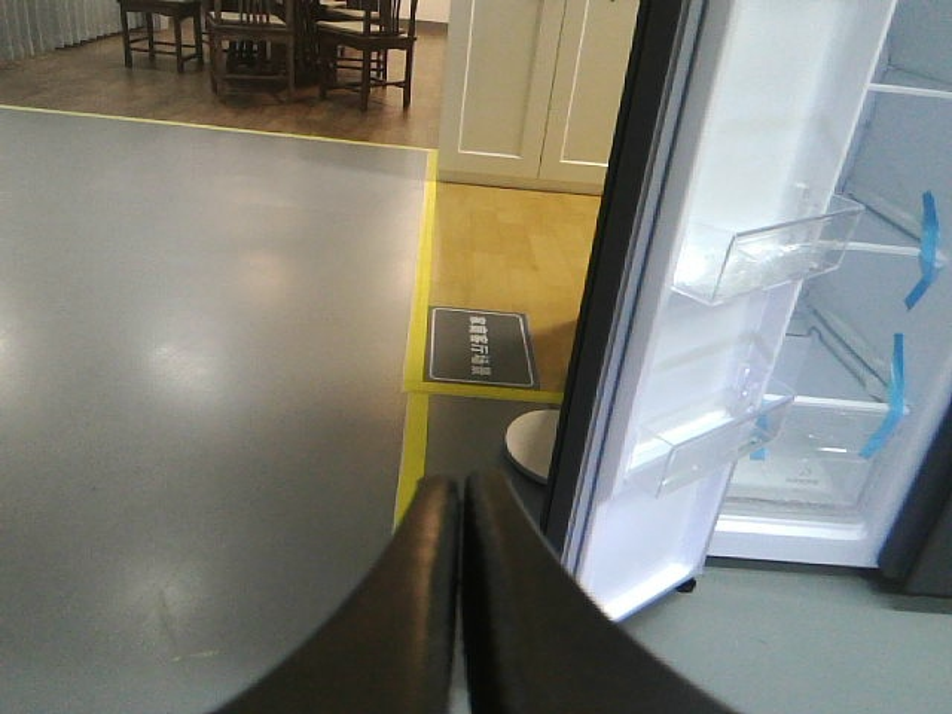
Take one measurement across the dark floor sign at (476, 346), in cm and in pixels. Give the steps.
Physical size ~ 29.4 cm
Endpoints: (429, 343), (531, 351)
Size in pixels = sqrt((531 - 429)**2 + (351 - 343)**2) = 102 px
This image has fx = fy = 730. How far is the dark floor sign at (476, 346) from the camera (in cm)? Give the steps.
Depth = focal length * physical size / size in pixels = 730 * 29.4 / 102 = 210.4 cm
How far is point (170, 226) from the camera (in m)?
2.710
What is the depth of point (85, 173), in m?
3.186
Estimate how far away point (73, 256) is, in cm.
240.0
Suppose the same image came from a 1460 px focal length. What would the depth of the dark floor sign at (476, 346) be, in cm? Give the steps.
Depth = focal length * physical size / size in pixels = 1460 * 29.4 / 102 = 420.8 cm
